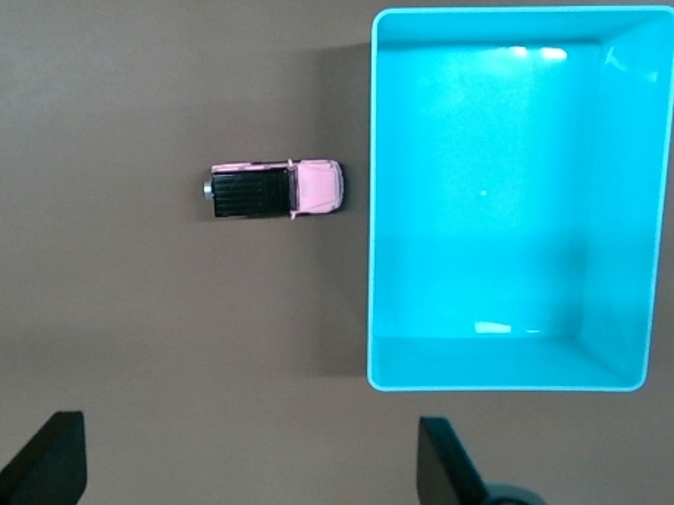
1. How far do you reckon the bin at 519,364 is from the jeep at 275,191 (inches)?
It comes to 11.1 inches.
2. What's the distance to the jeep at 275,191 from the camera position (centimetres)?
52.5 centimetres or so.
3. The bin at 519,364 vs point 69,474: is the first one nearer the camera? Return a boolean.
False
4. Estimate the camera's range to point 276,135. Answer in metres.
It's 0.554 metres away.
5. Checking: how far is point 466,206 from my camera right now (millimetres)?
576 millimetres, roughly.
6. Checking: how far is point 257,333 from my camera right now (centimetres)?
59.8 centimetres, roughly.
